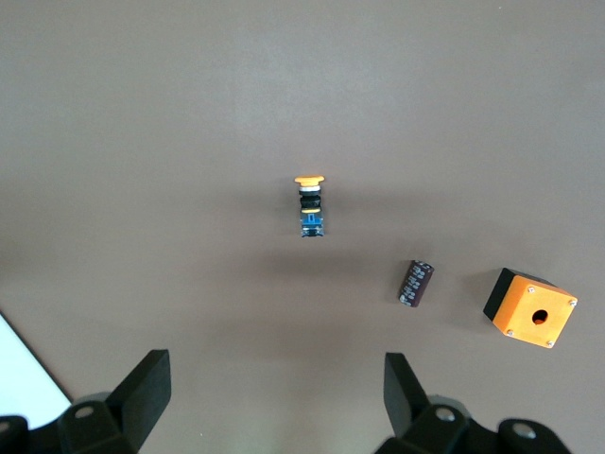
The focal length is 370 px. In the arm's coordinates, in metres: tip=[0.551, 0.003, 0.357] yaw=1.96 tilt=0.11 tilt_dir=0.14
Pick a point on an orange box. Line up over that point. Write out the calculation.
Orange box: at (532, 307)
Going straight down, the gripper lands at: (300, 219)
Gap right in the image ≈ 0.304 m
Gap up in the image ≈ -0.114 m
Image right, in the arm's axes = (cos(yaw), sin(yaw)) = (cos(1.96), sin(1.96)) = (-0.379, 0.925)
Image up, in the arm's axes = (-sin(yaw), cos(yaw)) = (-0.925, -0.379)
Move = gap right · image right + gap up · image up = 0.304 · (-0.379, 0.925) + (-0.114) · (-0.925, -0.379) = (-0.010, 0.324) m
Target = tip + move = (0.551, 0.003) + (-0.010, 0.324) = (0.541, 0.327) m
Length of the move = √((-0.010)² + 0.324²) = 0.324 m
Already lined up (within 0.02 m)? 0.324 ≥ 0.02, so no
